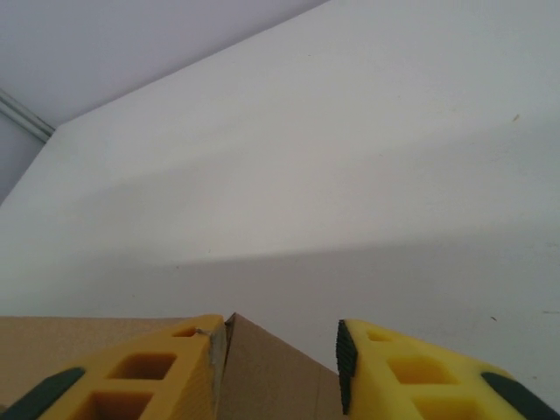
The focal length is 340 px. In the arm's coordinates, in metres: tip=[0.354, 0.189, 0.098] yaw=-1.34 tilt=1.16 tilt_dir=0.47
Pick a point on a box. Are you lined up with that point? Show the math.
Box: at (271, 376)
Spot straight below the gripper: (378, 390)
Error right in the picture ~ -0.025 m
Error up in the picture ~ -0.001 m
Picture right, in the arm's axes = (cos(yaw), sin(yaw)) = (cos(-1.34), sin(-1.34)) = (0.229, -0.973)
Picture up, in the arm's axes = (-sin(yaw), cos(yaw)) = (0.973, 0.229)
Move = error right * picture right + error up * picture up = -0.025 * (0.229, -0.973) + (-0.001) * (0.973, 0.229) = (-0.007, 0.024) m
Target = tip + move = (0.354, 0.189) + (-0.007, 0.024) = (0.347, 0.213) m
Length of the move = sqrt((-0.007)**2 + 0.024**2) = 0.025 m
Lined up (within 0.02 m)? 0.025 >= 0.02, so no
